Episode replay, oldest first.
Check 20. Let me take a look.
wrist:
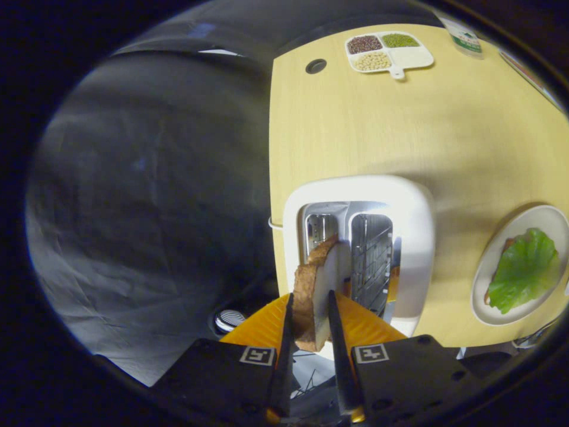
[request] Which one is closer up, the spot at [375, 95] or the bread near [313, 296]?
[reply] The bread near [313, 296]
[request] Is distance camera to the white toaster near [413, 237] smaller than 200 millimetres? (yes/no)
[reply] Yes
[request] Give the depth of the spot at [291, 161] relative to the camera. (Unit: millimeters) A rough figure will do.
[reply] Around 382 millimetres
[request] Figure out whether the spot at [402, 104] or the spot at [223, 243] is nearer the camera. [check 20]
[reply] The spot at [402, 104]
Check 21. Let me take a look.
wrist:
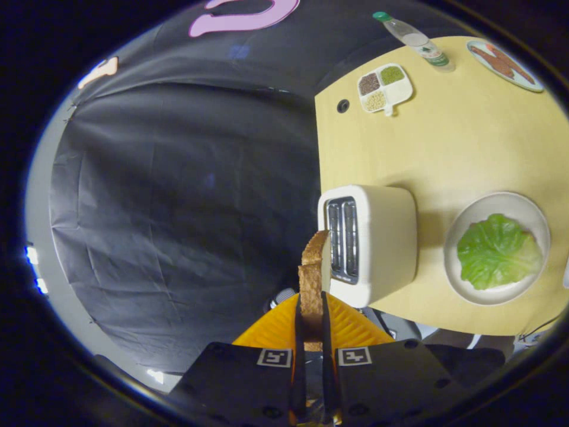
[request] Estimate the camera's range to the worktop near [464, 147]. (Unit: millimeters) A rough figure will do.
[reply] Around 217 millimetres
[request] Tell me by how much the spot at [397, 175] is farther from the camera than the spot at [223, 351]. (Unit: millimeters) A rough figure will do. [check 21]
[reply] Around 304 millimetres
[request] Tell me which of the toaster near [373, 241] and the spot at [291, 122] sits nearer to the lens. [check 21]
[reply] The toaster near [373, 241]
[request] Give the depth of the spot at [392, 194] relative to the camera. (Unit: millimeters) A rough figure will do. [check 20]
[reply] Around 105 millimetres
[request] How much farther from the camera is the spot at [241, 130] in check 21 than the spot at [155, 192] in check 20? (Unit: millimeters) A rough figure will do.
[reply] 243 millimetres
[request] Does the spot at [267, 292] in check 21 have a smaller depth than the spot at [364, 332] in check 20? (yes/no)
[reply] No
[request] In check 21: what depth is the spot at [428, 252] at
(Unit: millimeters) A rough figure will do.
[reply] Around 300 millimetres
